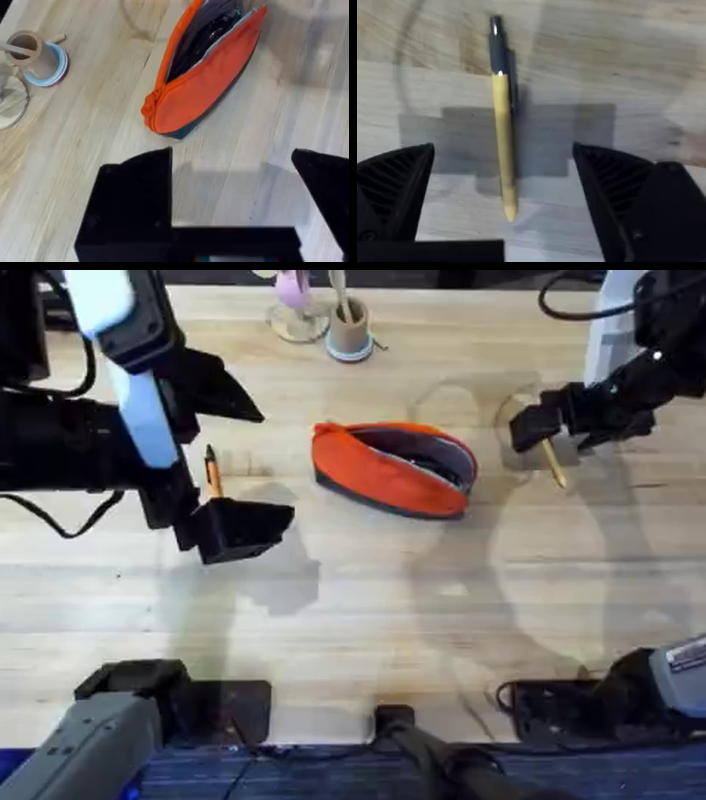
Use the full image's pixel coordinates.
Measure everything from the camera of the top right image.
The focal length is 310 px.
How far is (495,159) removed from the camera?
0.722 ft

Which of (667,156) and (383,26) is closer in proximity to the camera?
(383,26)

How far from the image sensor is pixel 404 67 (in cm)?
19.3

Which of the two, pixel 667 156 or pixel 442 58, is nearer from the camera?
pixel 442 58

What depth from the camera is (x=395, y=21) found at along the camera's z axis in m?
0.18

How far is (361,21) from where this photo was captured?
182 mm

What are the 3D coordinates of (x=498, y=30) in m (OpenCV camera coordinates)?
(-0.020, -0.059, 0.180)

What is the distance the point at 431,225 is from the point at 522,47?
6.11 inches

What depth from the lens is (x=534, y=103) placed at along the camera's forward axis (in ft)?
0.67

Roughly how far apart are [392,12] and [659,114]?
18.1 cm

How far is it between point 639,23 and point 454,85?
11.8 centimetres

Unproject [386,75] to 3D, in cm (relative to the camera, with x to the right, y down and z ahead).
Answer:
(-9.5, -3.7, 19.4)

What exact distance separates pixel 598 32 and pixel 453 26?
8.7cm

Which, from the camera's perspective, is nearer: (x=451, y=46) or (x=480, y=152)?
(x=451, y=46)

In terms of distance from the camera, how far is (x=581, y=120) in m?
0.21

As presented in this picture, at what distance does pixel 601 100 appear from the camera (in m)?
0.20

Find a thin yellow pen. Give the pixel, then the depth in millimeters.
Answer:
[502,117], 199 millimeters

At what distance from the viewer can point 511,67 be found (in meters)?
0.19
